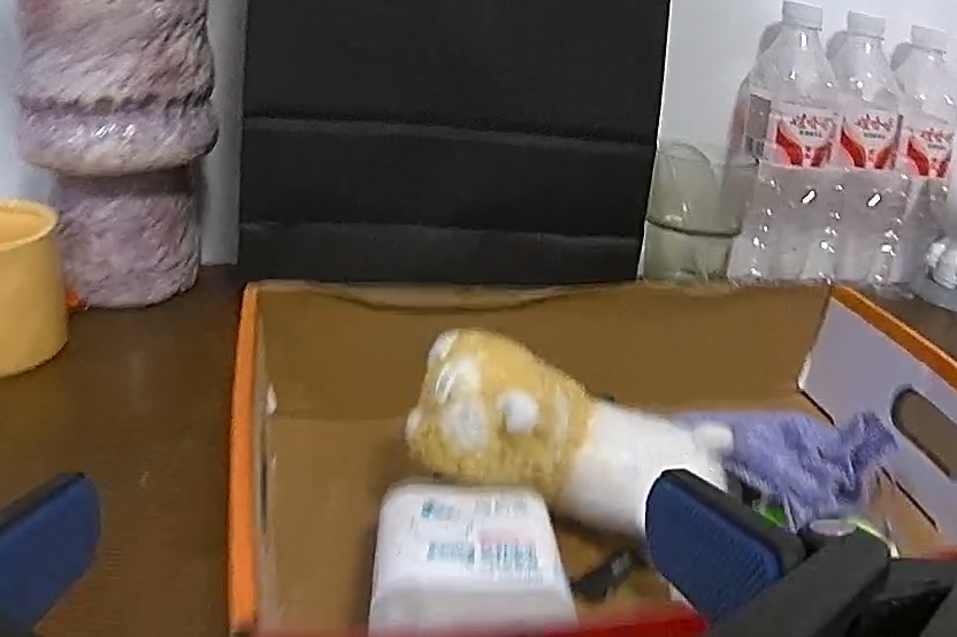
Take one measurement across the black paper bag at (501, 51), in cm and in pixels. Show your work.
Physical span ≈ 24.9 cm
Opposite edges: (247, 31), (664, 64)
Span in pixels = sqrt((664 - 247)^2 + (64 - 31)^2) = 418 px
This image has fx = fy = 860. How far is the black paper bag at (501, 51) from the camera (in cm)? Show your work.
Depth = focal length * physical span / span in pixels = 860 * 24.9 / 418 = 51.2 cm
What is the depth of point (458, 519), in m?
0.29
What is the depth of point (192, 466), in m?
0.39
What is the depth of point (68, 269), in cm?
53.9
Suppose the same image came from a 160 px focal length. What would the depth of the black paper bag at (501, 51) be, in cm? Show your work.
Depth = focal length * physical span / span in pixels = 160 * 24.9 / 418 = 9.5 cm
